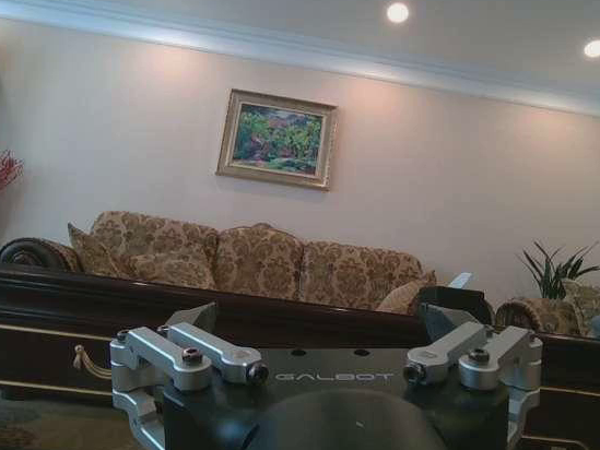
Query: Can you tell if the spot at column 310, row 214 is more than 7 m away from the camera?
Result: no
Query: How far is the spot at column 38, row 18 from where the picture was taken? Round it.
Result: 2.9 m
Query: From the spot at column 310, row 214, how far is the spot at column 38, row 18? Round it.
Result: 2.4 m
Query: In this picture, how far from the camera is the spot at column 0, row 42? Round it.
Result: 2.9 m
Query: Checking: how far is the spot at column 514, row 55 from my camera right now? Round it.
Result: 3.0 m
